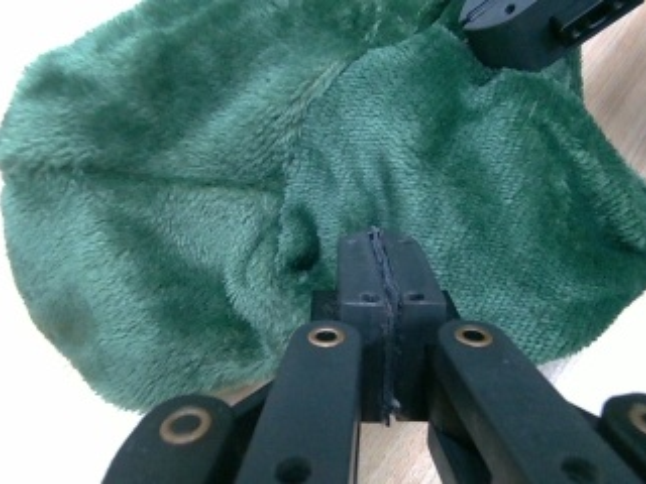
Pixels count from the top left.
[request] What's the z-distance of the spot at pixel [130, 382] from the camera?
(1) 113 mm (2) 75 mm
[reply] 1
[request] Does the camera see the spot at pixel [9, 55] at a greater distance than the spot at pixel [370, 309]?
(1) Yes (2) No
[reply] 1
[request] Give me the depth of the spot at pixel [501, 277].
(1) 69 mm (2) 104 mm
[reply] 2
